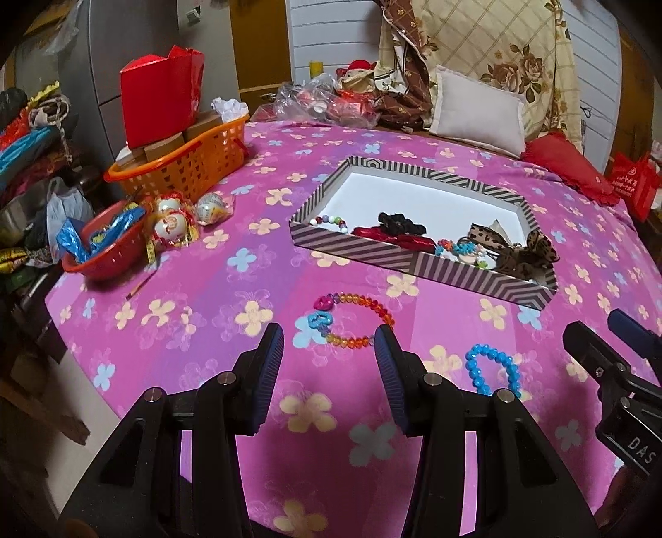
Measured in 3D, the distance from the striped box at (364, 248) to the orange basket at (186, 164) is 0.34m.
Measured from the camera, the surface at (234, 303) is 0.26m away.
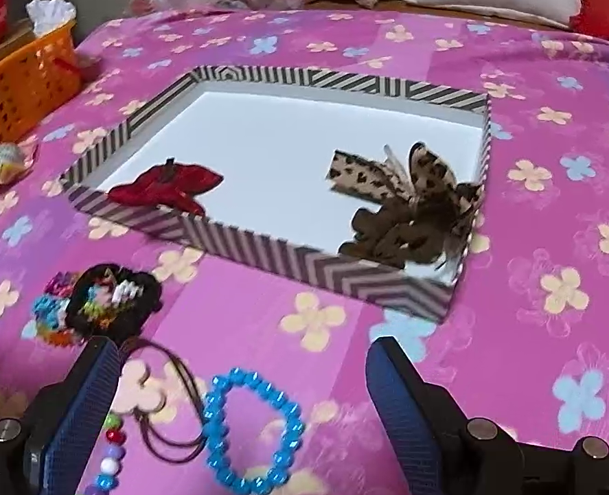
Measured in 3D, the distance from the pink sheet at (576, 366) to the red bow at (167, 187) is 0.29m.
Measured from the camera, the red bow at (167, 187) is 0.28m away.
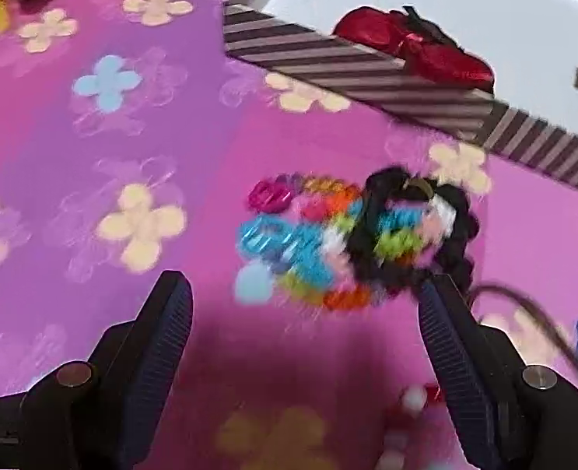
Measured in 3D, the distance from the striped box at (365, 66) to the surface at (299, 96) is 0.04m.
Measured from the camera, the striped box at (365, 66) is 0.22m away.
